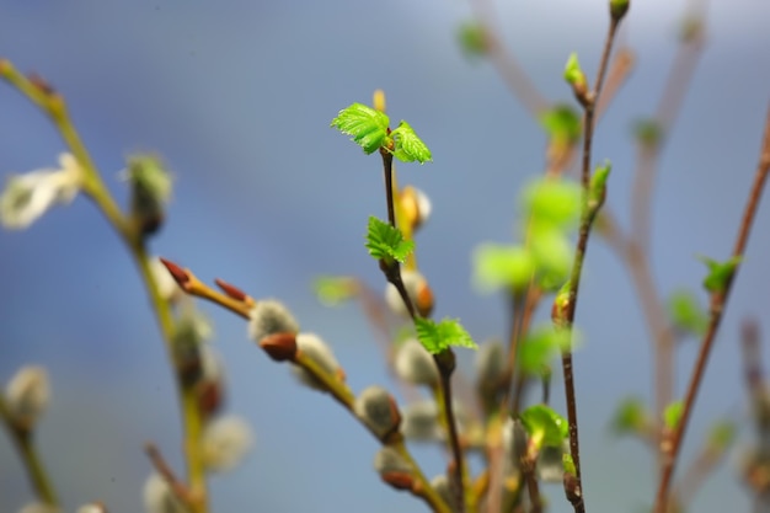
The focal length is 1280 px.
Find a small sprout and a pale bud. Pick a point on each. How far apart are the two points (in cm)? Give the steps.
Small sprout: at (148, 191), depth ≈ 38.3 cm
Pale bud: at (27, 395), depth ≈ 38.4 cm
Gap in the image plane ≈ 7.1 cm
Depth gap = 38.4 - 38.3 = 0.1 cm
Distance = sqrt(gap in the image plane^2 + depth gap^2) = sqrt(7.1^2 + 0.1^2) = 7.1 cm
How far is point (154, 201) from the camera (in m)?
0.384
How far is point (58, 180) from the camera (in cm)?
38.2
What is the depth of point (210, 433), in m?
0.395
